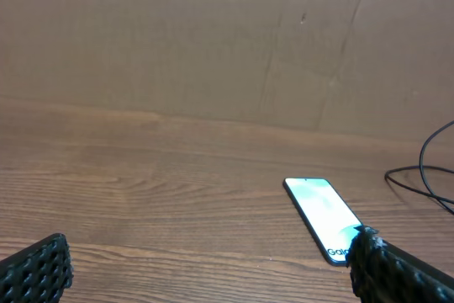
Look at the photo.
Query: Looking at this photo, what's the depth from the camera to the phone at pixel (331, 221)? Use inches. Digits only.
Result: 14.1
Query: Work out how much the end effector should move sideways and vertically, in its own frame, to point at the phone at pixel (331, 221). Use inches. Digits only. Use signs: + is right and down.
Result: (6.7, 6.6)
